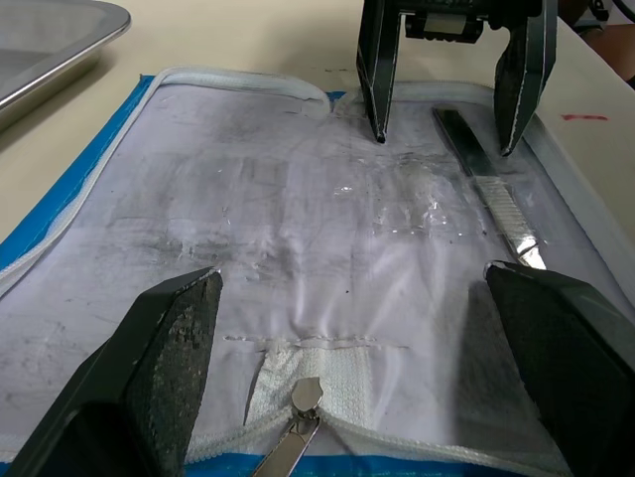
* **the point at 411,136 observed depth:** 162 millimeters
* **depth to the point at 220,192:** 137 millimeters
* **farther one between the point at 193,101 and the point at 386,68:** the point at 193,101
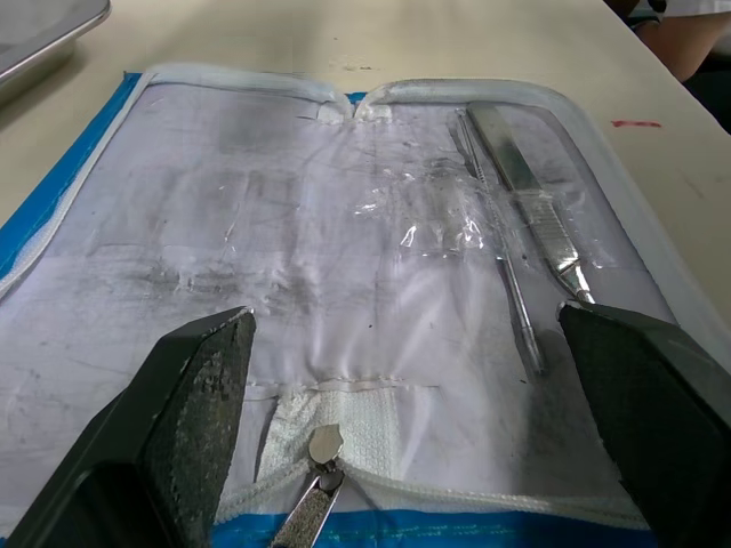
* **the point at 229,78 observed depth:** 196 millimeters
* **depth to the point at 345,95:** 191 millimeters
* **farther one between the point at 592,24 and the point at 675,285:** the point at 592,24
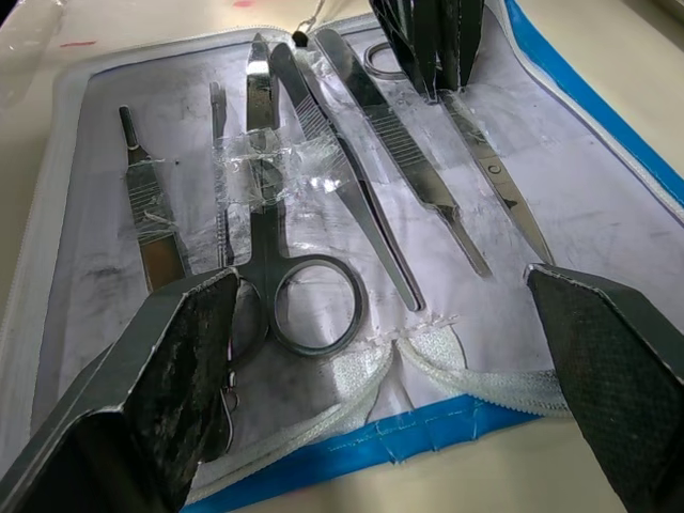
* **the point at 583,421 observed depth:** 76 millimeters
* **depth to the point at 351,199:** 115 millimeters
